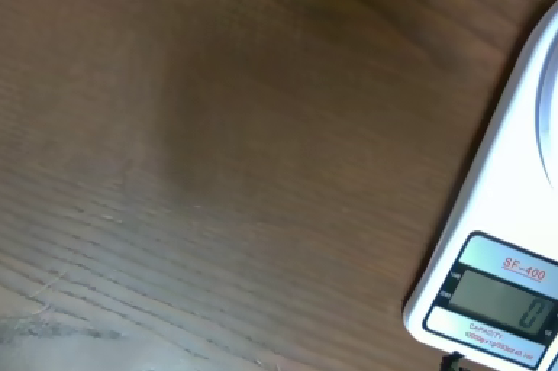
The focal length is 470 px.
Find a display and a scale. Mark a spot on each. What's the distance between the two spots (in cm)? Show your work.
Display: at (486, 296), depth ≈ 22.9 cm
Scale: at (544, 296), depth ≈ 23.0 cm
Gap across the image ≈ 2.9 cm
Depth gap = 23.0 - 22.9 = 0.1 cm
Total distance = √(gap across the image² + depth gap²) = √(2.9² + 0.1²) = 2.9 cm
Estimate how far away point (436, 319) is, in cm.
23.2
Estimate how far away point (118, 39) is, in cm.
22.4
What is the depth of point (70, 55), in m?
0.22
